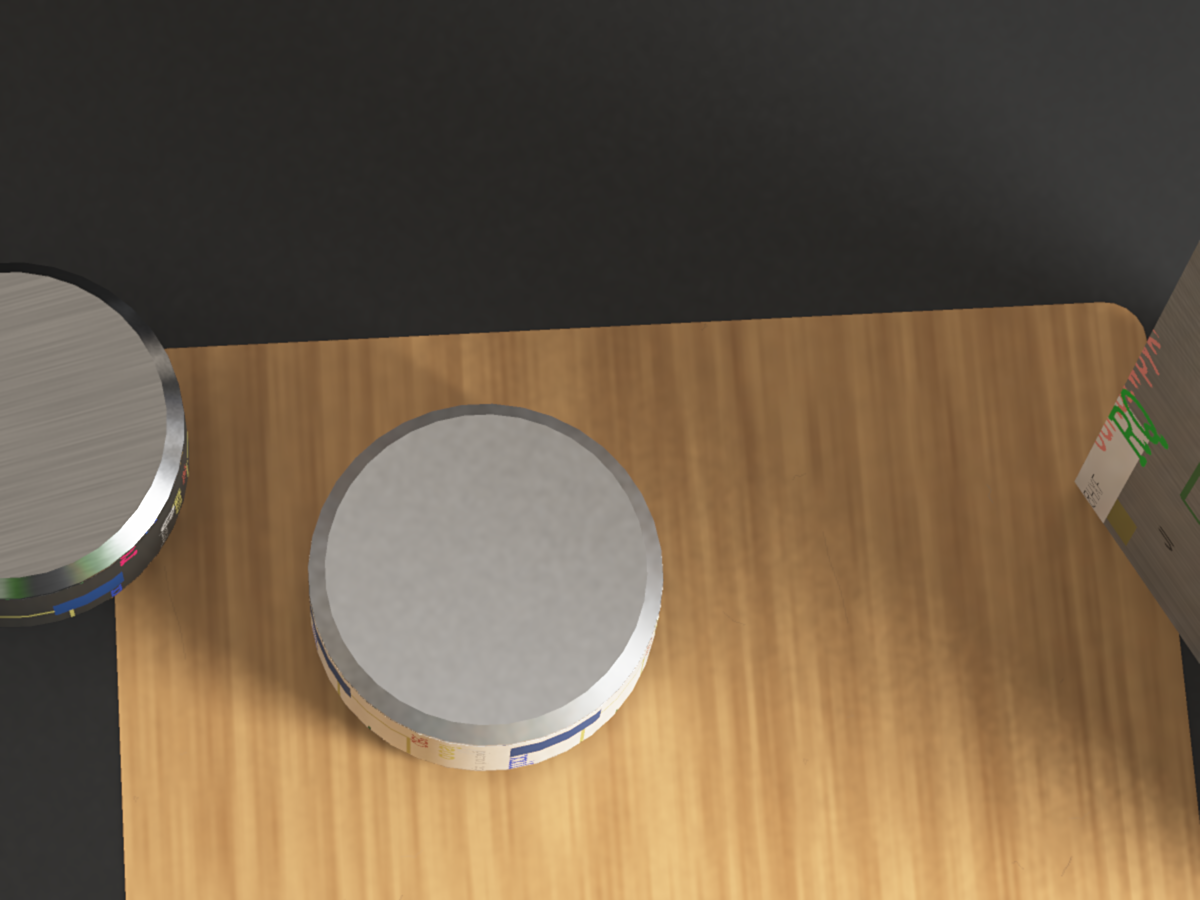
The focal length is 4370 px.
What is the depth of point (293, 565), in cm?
107.6
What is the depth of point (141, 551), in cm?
105.4
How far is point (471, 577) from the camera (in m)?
1.04
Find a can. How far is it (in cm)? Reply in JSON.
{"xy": [484, 586], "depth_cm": 104.1}
